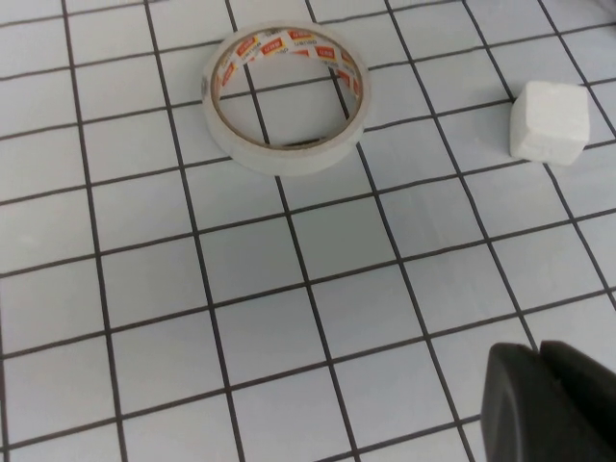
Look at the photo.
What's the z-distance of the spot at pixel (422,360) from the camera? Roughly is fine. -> 285 mm
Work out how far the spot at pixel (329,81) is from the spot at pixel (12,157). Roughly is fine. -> 186 mm
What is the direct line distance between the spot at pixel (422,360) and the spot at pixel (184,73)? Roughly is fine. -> 218 mm
